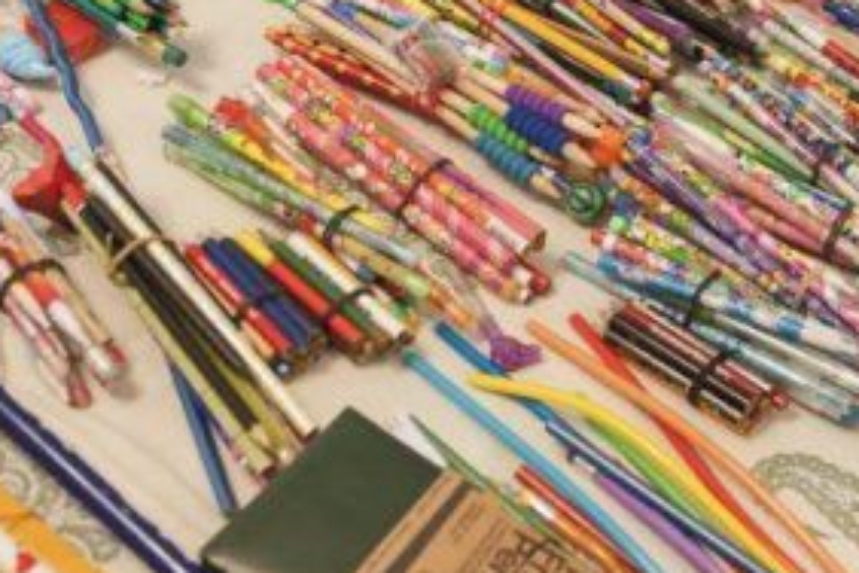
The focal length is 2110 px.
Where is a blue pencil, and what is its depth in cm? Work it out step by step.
Position in the image: (205, 443)
Endpoints: (169, 364), (229, 513)
Apparent size = √((229 − 169)² + (513 − 364)²) = 161 px
Real size ≈ 6.1 cm
Depth = focal length × real size ÷ apparent size = 2110 × 6.1 ÷ 161 = 79.9 cm
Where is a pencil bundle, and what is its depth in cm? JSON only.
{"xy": [449, 86], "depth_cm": 95.6}
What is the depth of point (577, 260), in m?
0.90
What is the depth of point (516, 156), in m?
0.93
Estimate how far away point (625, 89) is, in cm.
97.2
